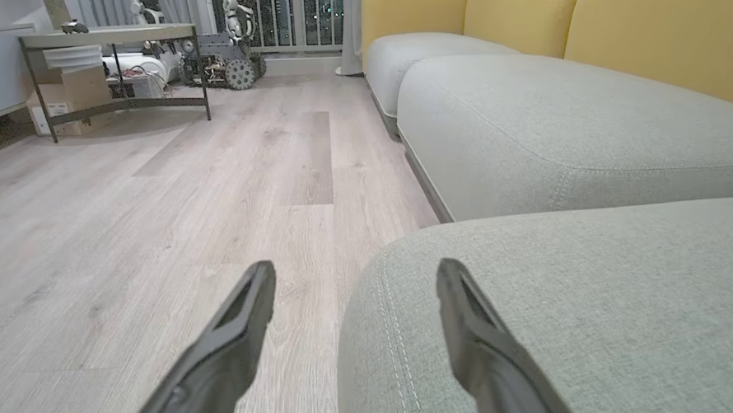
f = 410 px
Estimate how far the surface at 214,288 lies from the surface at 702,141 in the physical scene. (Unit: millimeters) 883 mm
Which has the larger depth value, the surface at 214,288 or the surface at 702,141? The surface at 214,288
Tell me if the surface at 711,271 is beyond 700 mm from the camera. No
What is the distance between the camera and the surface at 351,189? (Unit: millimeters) 1293 mm
